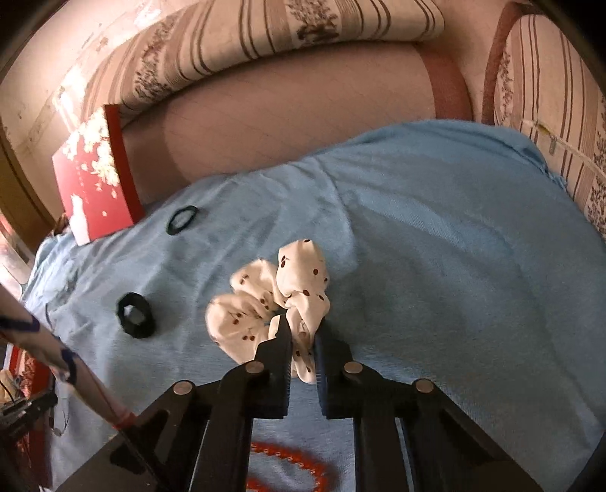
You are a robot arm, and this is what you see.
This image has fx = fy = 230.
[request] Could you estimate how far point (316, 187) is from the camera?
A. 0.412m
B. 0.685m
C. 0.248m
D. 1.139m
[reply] C.
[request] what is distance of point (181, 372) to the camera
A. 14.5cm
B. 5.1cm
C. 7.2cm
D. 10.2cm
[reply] A.
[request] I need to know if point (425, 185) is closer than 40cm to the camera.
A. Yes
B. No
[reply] A.
